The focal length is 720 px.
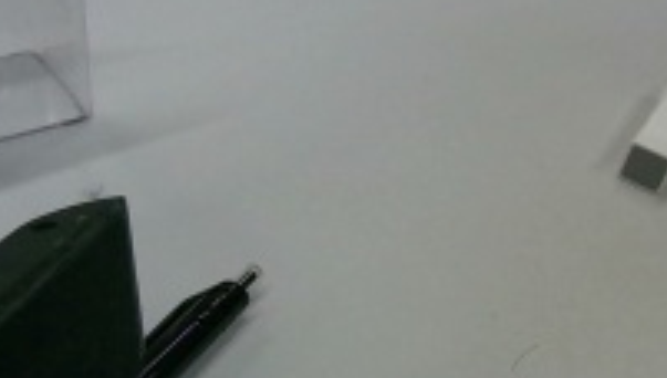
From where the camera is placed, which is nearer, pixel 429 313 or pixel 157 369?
pixel 157 369

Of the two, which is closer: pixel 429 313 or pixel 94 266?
pixel 94 266

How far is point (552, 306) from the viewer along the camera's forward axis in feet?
0.777

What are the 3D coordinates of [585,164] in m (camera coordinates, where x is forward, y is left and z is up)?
(0.308, -0.111, 0.011)

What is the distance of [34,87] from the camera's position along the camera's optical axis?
0.873ft

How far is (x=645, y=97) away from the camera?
36.5cm

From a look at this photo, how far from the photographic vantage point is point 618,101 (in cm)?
35.8

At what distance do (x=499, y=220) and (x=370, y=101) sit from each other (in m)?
0.089

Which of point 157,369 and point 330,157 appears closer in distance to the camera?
point 157,369

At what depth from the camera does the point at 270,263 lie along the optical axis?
23.7 centimetres

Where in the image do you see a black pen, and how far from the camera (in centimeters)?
[190,339], 20.2 centimeters

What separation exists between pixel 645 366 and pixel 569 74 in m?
0.193

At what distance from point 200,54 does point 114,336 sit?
266mm

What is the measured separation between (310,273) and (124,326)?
0.499 ft

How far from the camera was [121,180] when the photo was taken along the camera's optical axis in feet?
0.851

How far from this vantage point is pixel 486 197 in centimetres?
28.0

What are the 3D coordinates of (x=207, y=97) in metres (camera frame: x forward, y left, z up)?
(0.307, 0.052, 0.038)

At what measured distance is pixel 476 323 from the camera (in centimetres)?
22.8
